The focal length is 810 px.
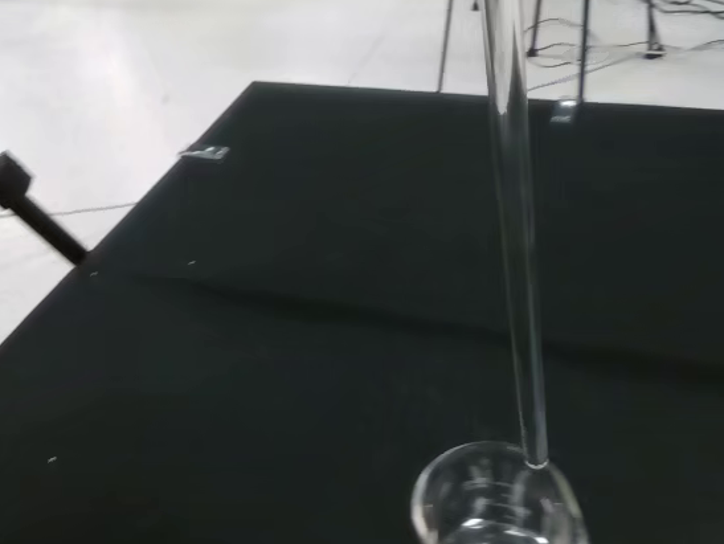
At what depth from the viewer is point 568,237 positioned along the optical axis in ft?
2.08

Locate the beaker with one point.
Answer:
(502, 528)

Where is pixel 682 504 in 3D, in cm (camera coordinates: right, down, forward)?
(17.5, 12.8, 44.7)

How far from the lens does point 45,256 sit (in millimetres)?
1881

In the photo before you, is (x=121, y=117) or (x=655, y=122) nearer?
(x=655, y=122)

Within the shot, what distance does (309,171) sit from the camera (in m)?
0.75

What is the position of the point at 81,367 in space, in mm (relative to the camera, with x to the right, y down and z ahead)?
(-200, 68, 580)

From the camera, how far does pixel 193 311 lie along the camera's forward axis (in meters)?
0.61

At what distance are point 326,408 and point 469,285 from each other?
0.15 m

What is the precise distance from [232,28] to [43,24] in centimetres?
78.3

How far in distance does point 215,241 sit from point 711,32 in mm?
2261

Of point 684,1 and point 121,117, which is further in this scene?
point 684,1

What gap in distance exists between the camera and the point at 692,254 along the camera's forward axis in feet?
1.98

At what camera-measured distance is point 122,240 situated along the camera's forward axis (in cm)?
69.5

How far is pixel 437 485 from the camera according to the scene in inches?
14.55

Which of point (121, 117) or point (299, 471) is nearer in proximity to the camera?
point (299, 471)

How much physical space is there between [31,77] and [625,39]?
1.94m

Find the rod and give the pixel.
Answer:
(515, 252)

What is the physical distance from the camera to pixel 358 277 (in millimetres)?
624
